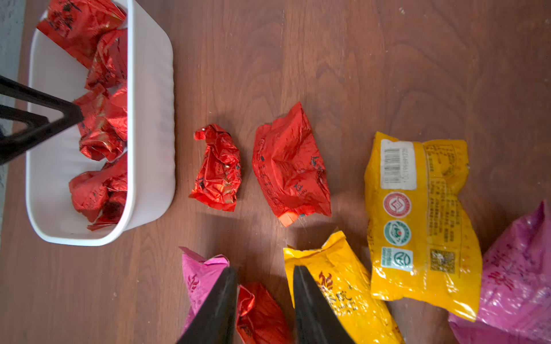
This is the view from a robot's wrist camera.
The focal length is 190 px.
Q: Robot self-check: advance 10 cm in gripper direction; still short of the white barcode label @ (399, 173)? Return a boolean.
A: False
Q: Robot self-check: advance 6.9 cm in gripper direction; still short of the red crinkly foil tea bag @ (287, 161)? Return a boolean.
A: True
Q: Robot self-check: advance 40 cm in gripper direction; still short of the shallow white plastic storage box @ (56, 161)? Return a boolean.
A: False
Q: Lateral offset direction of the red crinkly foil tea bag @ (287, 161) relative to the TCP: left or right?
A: Right.
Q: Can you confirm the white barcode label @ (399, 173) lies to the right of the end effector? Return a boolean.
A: True
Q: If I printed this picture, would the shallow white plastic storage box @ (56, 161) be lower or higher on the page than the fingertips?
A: Higher.
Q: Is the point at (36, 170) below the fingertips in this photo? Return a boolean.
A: False.
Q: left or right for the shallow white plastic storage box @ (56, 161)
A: Left.
